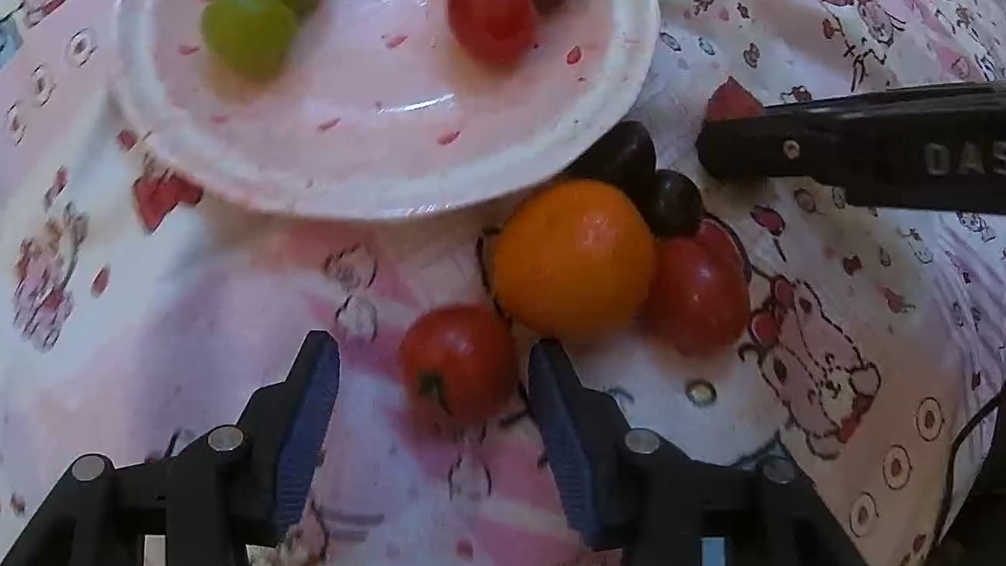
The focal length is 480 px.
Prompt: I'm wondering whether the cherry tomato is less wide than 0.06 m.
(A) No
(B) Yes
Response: B

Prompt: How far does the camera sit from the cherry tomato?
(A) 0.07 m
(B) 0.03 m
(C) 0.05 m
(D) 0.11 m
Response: D

